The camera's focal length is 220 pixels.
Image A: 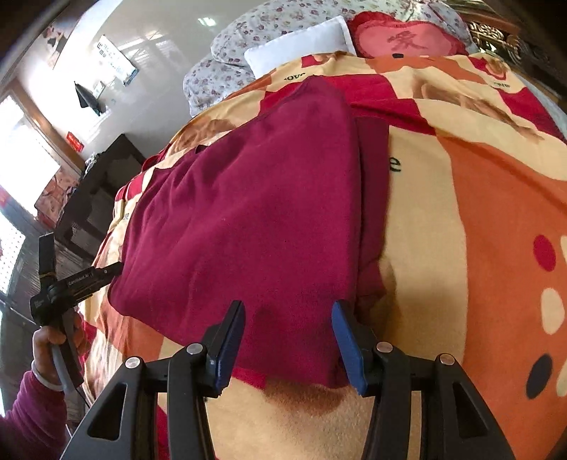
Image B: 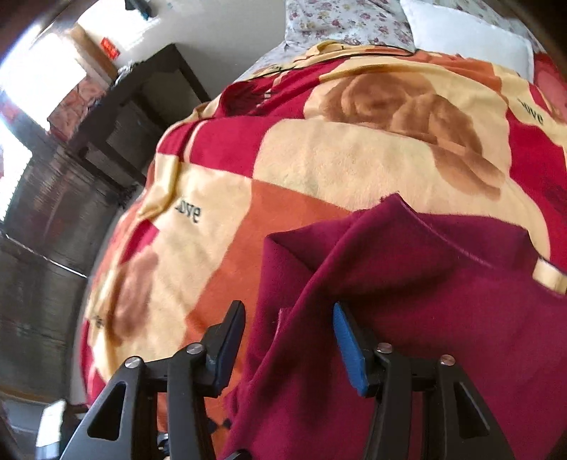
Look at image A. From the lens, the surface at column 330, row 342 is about 12 cm away.
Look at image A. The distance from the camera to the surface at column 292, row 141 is 17 cm.
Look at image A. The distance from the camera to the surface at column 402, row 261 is 13 cm.
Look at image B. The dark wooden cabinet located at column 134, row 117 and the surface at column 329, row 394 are 234 cm apart.
